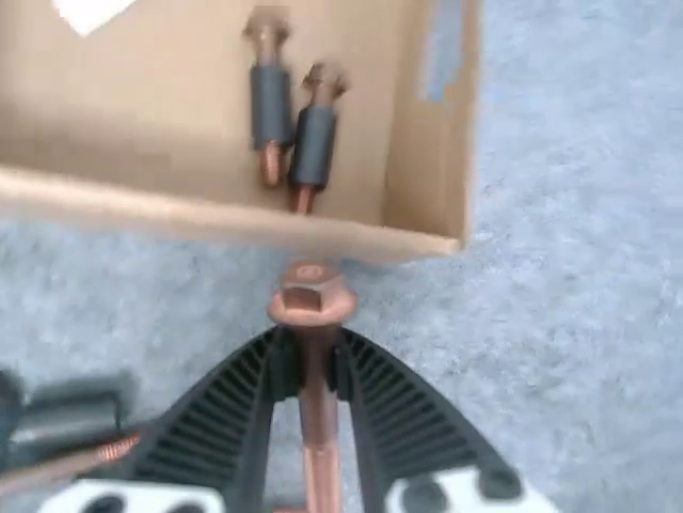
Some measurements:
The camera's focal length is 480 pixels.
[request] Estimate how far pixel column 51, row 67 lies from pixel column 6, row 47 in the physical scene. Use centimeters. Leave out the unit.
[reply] 1.7
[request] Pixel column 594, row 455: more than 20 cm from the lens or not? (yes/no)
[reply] Yes.
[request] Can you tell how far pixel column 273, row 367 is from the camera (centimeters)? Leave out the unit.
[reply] 11.2
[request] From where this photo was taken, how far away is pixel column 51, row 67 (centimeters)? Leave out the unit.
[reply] 19.4
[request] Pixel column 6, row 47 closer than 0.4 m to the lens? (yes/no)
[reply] Yes.
